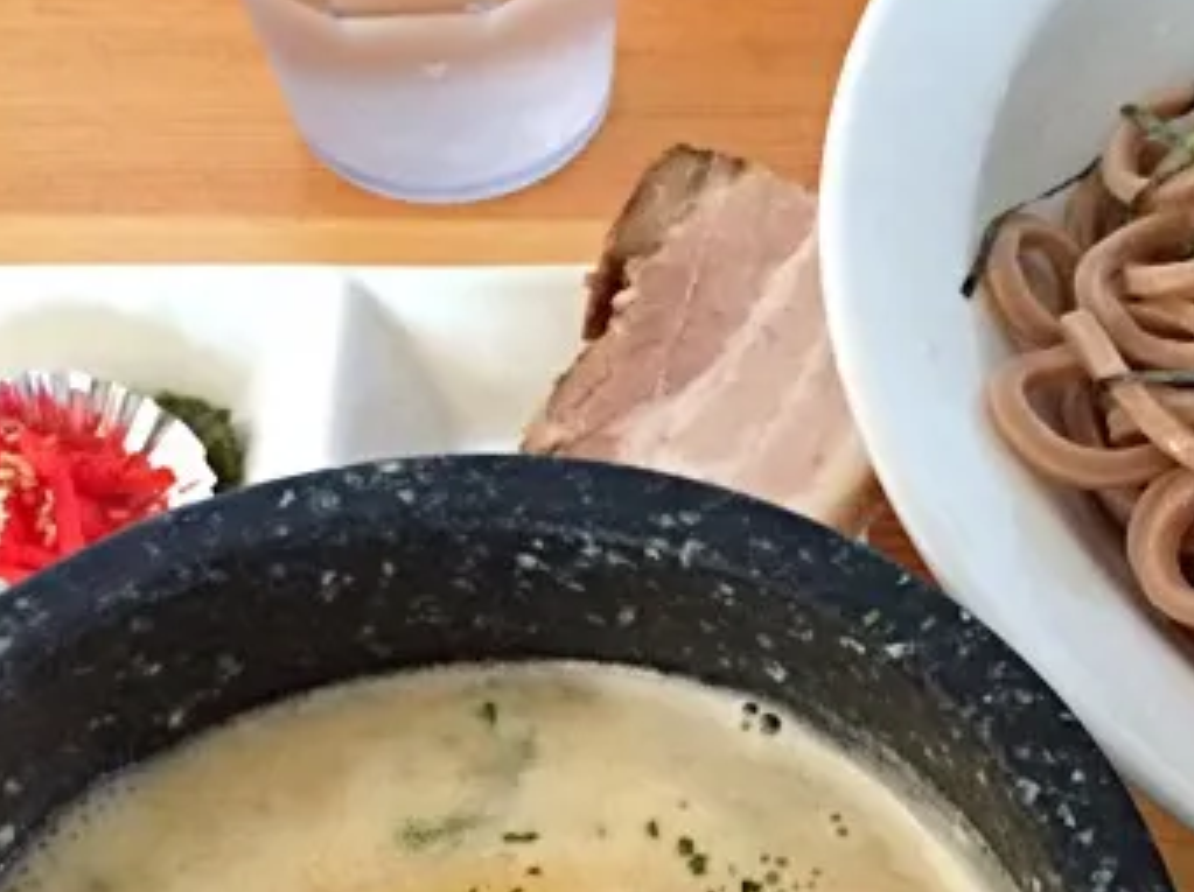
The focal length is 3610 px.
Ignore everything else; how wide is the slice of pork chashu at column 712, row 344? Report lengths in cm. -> about 4.9 cm
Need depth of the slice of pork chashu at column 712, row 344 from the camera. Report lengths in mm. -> about 499 mm
